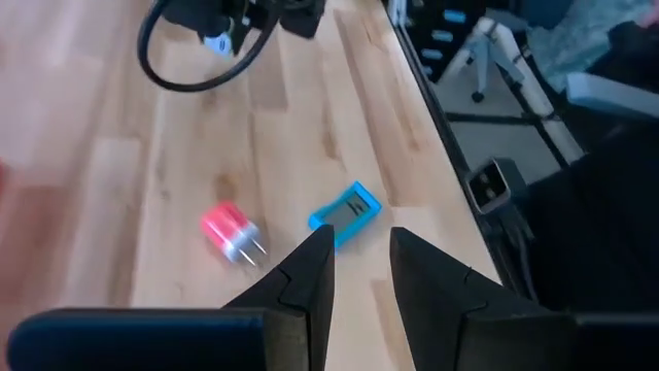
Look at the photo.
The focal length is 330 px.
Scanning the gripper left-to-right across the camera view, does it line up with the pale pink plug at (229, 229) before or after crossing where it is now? before
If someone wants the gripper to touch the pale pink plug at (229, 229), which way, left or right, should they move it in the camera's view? left
